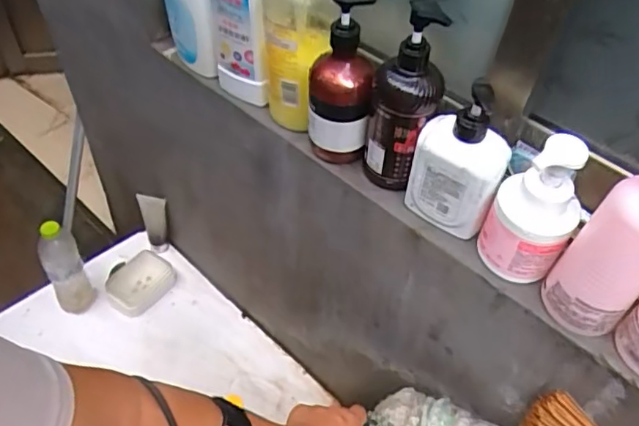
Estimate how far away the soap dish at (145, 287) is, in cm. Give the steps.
Edges: (114, 307), (165, 260)
Real size: about 14.5 cm
Apparent size = sqrt((165 - 114)^2 + (307 - 260)^2) = 69 px
Focal length: about 560 px
Depth = focal length * real size / apparent size = 560 * 14.5 / 69 = 117.7 cm
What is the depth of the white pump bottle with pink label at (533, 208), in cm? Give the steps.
Edges: (574, 135), (502, 278)
Real size: about 15.2 cm
Apparent size = sqrt((574 - 502)^2 + (278 - 135)^2) = 160 px
Depth = focal length * real size / apparent size = 560 * 15.2 / 160 = 53.2 cm
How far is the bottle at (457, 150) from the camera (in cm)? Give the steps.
Edges: (489, 84), (427, 222)
Real size: about 15.2 cm
Apparent size = sqrt((489 - 427)^2 + (222 - 84)^2) = 151 px
Depth = focal length * real size / apparent size = 560 * 15.2 / 151 = 56.4 cm
